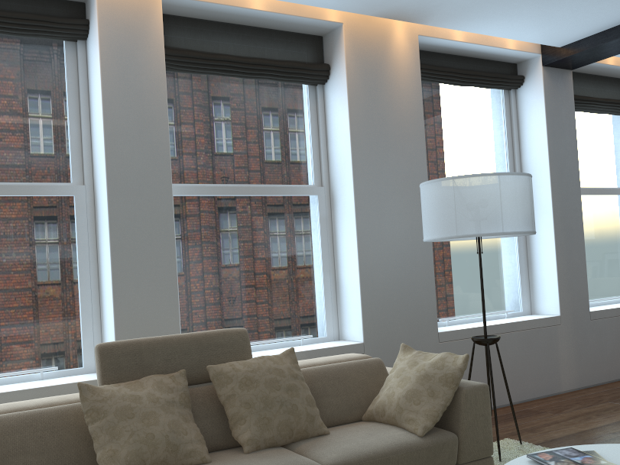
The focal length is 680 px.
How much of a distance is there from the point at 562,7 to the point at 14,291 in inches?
164

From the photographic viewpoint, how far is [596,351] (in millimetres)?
6090

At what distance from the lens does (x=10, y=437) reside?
289cm

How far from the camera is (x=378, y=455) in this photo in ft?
10.2

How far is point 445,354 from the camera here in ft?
11.7

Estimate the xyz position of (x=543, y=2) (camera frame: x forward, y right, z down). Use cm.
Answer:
(476, 165, -162)

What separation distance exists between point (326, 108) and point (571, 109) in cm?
246

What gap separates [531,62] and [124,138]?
150 inches

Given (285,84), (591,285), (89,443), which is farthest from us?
(591,285)

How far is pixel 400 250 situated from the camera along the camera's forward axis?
5.07 meters

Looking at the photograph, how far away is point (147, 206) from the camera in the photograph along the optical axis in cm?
414

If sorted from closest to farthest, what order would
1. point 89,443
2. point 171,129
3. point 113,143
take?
point 89,443, point 113,143, point 171,129

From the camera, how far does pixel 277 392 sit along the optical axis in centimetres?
333

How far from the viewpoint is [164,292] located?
4157 millimetres

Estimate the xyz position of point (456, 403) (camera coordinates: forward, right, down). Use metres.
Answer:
(3.40, 0.74, 0.87)

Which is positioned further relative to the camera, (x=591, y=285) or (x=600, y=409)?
(x=591, y=285)

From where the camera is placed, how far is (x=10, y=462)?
284 cm

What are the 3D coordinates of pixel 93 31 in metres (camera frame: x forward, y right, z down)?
(4.18, -1.31, -1.22)

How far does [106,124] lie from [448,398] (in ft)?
8.19

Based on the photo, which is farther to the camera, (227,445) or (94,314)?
(94,314)

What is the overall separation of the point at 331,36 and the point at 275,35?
16.7 inches

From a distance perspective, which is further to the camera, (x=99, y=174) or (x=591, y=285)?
(x=591, y=285)

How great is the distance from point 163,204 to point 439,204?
168 centimetres
